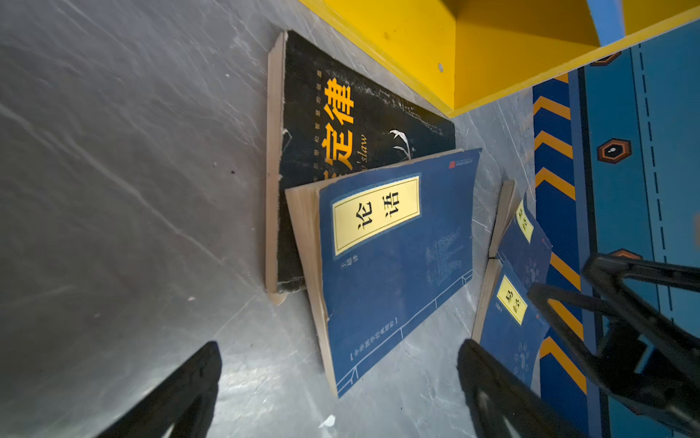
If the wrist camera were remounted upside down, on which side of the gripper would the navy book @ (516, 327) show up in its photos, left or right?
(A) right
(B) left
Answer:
B
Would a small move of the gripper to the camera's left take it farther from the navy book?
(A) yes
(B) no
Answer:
A
